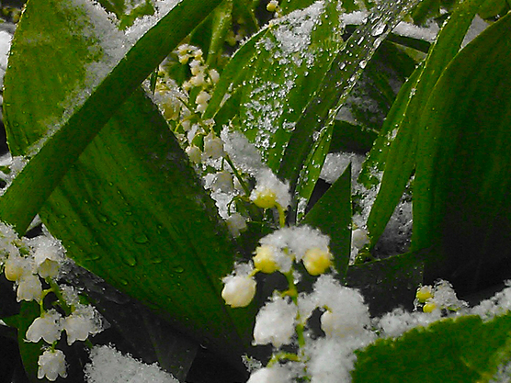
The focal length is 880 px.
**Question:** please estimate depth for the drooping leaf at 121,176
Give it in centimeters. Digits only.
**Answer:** 25.5

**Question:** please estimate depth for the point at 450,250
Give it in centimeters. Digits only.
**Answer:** 30.0

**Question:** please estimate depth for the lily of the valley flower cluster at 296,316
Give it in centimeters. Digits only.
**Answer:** 20.1

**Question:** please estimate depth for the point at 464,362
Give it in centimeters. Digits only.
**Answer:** 18.4

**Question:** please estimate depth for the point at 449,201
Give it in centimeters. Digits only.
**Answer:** 29.0

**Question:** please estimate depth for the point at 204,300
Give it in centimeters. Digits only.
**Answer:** 25.9

